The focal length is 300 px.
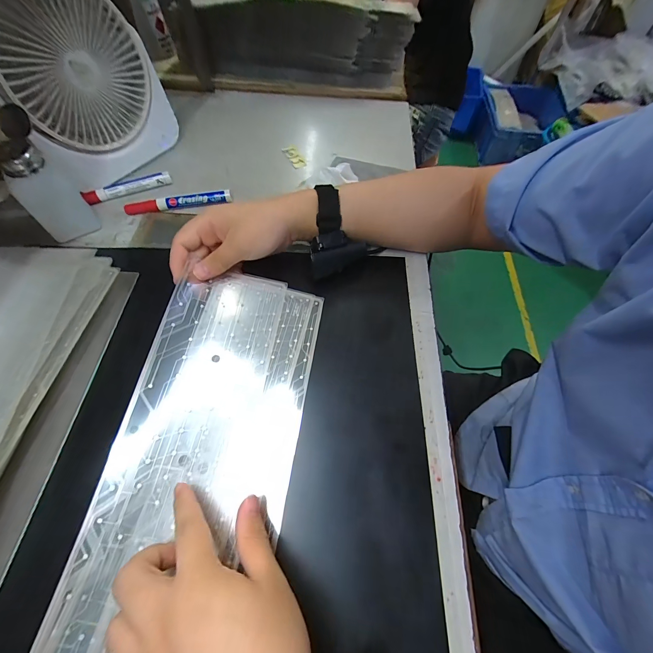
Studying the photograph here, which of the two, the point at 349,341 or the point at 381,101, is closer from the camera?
the point at 349,341

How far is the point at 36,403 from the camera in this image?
0.874 ft

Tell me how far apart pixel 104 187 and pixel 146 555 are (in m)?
0.452

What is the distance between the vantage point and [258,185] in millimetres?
504

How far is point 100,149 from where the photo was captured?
414mm

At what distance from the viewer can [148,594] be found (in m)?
0.175

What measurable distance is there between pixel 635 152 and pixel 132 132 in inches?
22.15

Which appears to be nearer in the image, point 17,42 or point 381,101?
point 17,42

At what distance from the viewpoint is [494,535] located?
0.373 m

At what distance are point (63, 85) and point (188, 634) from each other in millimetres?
537

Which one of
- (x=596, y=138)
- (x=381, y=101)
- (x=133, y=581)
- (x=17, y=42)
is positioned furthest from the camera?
(x=381, y=101)

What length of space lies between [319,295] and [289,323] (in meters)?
0.048

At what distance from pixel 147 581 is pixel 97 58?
21.38 inches

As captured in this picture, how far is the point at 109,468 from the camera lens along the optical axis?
0.253 meters

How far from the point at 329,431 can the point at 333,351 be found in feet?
0.263

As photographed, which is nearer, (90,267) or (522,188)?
(522,188)

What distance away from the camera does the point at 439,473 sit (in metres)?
0.263

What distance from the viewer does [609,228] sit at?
23.7 centimetres

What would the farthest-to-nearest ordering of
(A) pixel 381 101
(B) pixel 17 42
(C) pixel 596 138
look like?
(A) pixel 381 101 > (B) pixel 17 42 > (C) pixel 596 138

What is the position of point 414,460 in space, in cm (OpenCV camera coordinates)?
(7.8, 11.8, 26.7)

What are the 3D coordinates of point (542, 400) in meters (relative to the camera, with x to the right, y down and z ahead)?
(0.245, 0.084, 0.346)

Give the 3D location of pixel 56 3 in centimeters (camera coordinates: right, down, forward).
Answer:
(-28.1, -33.7, 31.8)

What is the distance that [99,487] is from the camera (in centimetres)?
24.6
